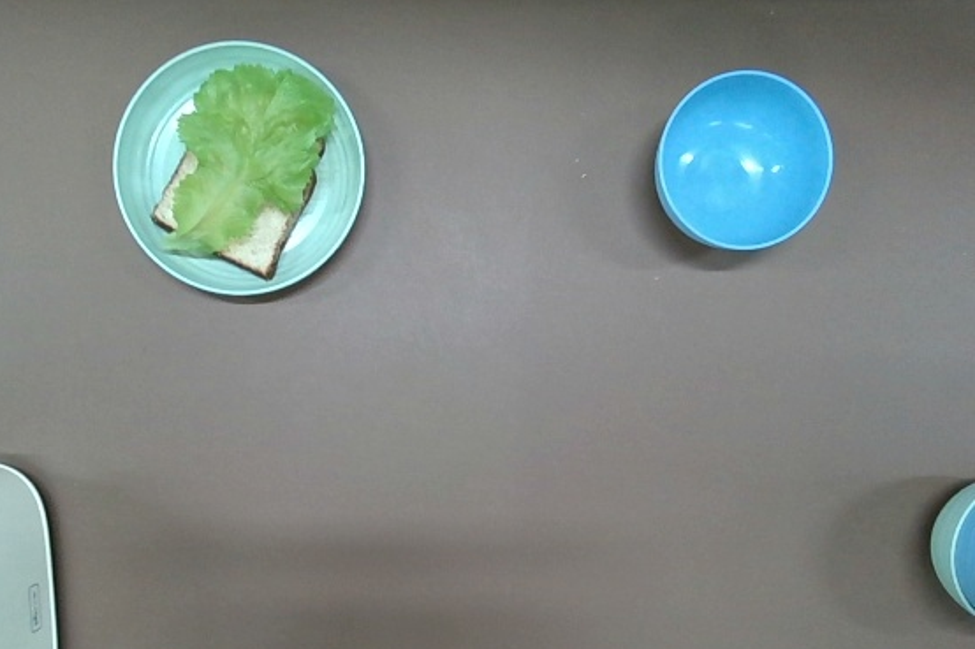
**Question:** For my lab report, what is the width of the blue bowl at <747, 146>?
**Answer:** Around 12.9 cm across.

